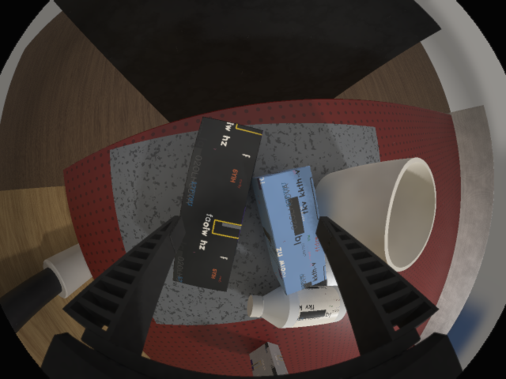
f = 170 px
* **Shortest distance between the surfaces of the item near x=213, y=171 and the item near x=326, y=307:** 38 mm
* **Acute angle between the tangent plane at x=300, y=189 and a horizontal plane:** 0 deg
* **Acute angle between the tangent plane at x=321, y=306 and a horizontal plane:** 36 deg
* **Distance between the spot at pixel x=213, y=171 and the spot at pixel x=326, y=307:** 215 mm
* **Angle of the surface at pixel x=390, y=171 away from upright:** 1 deg
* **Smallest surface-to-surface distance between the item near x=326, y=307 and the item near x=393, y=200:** 42 mm
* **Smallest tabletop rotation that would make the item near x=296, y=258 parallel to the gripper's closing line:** 76 deg
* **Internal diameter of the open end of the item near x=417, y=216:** 90 mm
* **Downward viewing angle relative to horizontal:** 81 deg
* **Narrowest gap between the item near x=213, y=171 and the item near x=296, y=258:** 4 mm
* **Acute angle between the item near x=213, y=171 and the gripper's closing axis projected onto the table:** 77 deg
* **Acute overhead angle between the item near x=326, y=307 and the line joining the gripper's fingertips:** 13 deg
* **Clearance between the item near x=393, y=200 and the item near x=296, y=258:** 16 mm
